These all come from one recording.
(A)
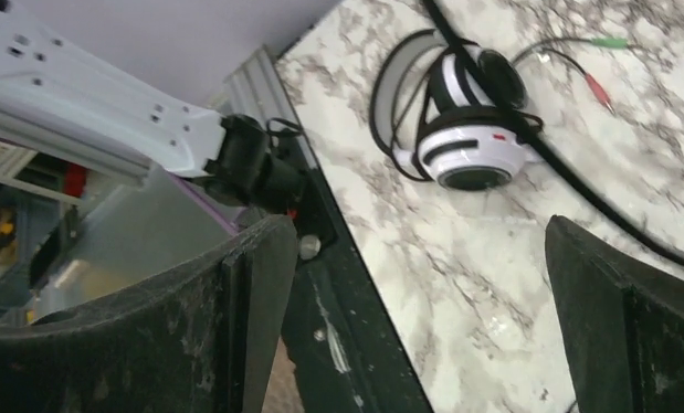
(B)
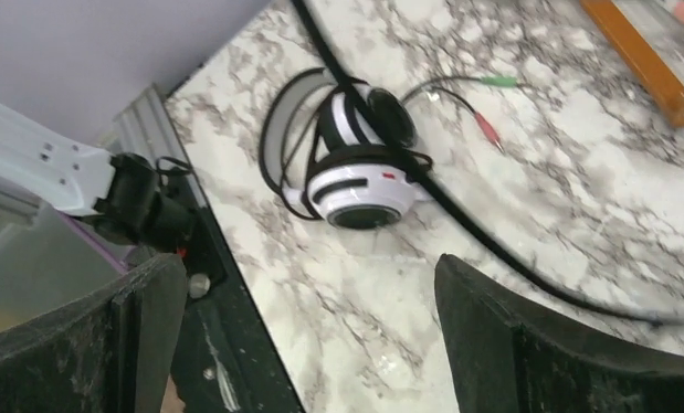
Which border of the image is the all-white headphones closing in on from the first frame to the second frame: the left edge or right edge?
Left edge

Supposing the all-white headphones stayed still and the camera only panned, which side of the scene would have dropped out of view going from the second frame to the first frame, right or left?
Right

